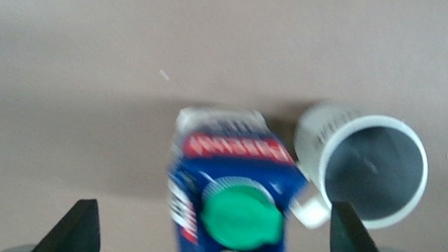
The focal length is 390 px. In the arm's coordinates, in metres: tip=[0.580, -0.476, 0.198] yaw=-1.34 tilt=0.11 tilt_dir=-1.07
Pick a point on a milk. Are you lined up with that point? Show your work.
Milk: at (234, 218)
Where the gripper would land: (210, 183)
Error right in the picture ≈ 0.012 m
Error up in the picture ≈ -0.017 m
Picture right, in the arm's axes = (cos(yaw), sin(yaw)) = (cos(-1.34), sin(-1.34)) = (0.229, -0.973)
Picture up, in the arm's axes = (-sin(yaw), cos(yaw)) = (0.973, 0.229)
Move = error right * picture right + error up * picture up = 0.012 * (0.229, -0.973) + (-0.017) * (0.973, 0.229) = (-0.014, -0.016) m
New position = tip + move = (0.580, -0.476) + (-0.014, -0.016) = (0.566, -0.492) m
Distance to move = sqrt((-0.014)^2 + (-0.016)^2) = 0.021 m
Lined up (within 0.02 m)? 0.021 >= 0.02, so no
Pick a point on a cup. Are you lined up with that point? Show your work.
Cup: at (373, 168)
Where the gripper would land: (210, 183)
Error right in the picture ≈ 0.145 m
Error up in the picture ≈ -0.030 m (measured parallel to the ground, though from here the point appears above the landing spot)
Picture right, in the arm's axes = (cos(yaw), sin(yaw)) = (cos(-1.34), sin(-1.34)) = (0.229, -0.973)
Picture up, in the arm's axes = (-sin(yaw), cos(yaw)) = (0.973, 0.229)
Move = error right * picture right + error up * picture up = 0.145 * (0.229, -0.973) + (-0.030) * (0.973, 0.229) = (0.004, -0.148) m
New position = tip + move = (0.580, -0.476) + (0.004, -0.148) = (0.584, -0.624) m
Distance to move = sqrt(0.004^2 + (-0.148)^2) = 0.148 m
Lined up (within 0.02 m)? 0.148 >= 0.02, so no
